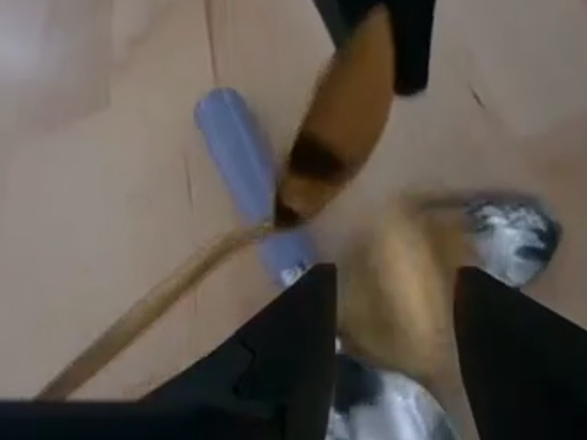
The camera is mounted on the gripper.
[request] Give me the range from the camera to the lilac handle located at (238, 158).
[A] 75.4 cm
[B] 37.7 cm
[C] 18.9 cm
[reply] C
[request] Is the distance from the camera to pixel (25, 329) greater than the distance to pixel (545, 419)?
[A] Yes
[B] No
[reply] A
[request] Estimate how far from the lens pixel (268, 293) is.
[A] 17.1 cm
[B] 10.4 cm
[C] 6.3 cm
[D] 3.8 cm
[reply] A
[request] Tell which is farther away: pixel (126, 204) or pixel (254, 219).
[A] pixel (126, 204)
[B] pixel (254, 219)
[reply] A
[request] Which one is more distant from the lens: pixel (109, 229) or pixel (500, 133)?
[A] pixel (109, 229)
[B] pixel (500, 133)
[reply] A
